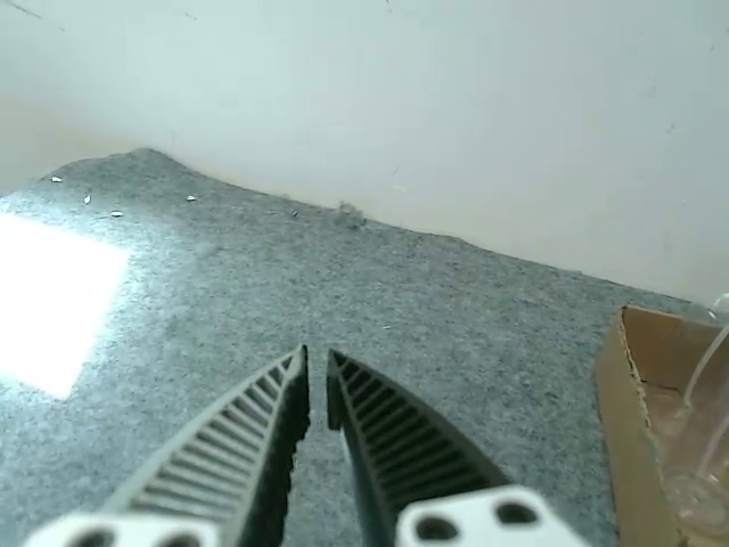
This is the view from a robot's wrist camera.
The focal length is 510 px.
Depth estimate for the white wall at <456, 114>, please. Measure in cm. Roughly 47.4 centimetres.
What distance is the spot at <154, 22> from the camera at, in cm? 52.7 centimetres from the camera.
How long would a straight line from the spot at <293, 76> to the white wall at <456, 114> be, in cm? Around 16.2 centimetres.
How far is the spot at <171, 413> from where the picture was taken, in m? The camera is 0.332 metres from the spot at <171, 413>.
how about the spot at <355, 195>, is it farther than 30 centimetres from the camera yes
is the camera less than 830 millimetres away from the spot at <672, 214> yes
